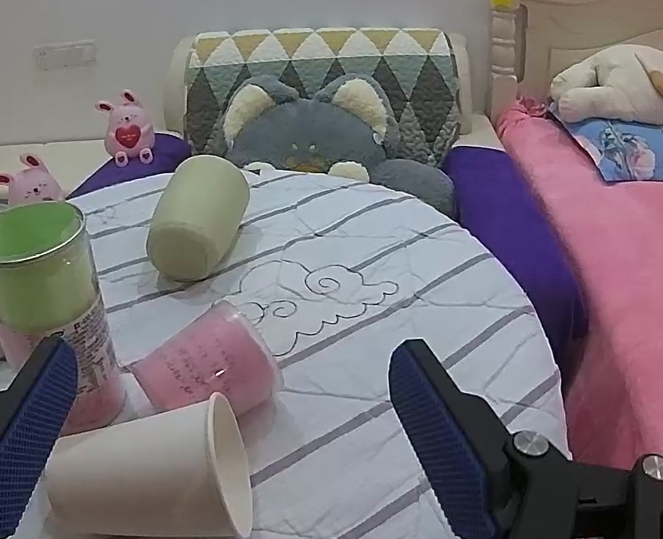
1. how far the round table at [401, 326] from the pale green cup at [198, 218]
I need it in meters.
0.178 meters
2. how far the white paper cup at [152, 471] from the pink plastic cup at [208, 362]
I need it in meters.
0.079 meters
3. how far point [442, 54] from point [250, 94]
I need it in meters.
0.465 meters
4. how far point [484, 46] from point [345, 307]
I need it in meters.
1.067 meters
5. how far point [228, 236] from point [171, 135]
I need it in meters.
0.844 meters
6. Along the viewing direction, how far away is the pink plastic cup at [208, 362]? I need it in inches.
10.0 inches
